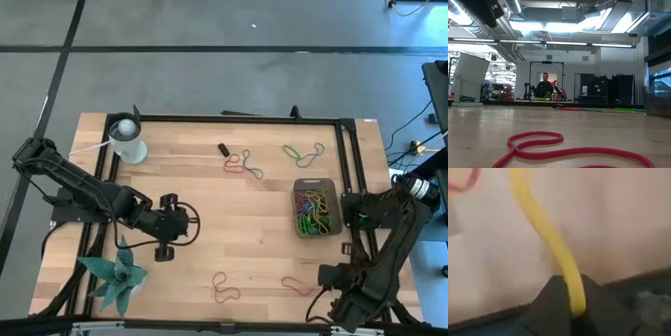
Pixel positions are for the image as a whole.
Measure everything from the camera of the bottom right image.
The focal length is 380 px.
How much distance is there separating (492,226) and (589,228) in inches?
2.46

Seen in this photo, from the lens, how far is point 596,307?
0.267ft

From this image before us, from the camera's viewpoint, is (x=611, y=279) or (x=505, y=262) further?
(x=611, y=279)

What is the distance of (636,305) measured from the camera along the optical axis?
0.25m

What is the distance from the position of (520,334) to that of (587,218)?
17.7cm

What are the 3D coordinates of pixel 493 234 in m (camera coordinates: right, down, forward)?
(-0.041, -0.011, 0.228)

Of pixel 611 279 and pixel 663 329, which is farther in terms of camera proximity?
pixel 611 279

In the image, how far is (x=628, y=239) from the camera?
0.837 feet

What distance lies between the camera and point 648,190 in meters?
0.24

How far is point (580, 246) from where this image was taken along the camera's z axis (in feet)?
0.81

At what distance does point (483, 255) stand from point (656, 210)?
0.12m

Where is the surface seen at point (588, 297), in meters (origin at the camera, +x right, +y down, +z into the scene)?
(0.006, 0.010, 0.086)

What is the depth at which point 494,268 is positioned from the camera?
0.787ft

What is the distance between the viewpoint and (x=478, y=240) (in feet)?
0.74

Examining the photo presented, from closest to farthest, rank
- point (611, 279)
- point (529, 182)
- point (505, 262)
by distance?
point (529, 182)
point (505, 262)
point (611, 279)

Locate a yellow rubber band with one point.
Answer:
(536, 210)

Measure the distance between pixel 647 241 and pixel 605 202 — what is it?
0.04m

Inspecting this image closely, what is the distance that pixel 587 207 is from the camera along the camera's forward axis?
0.23 metres
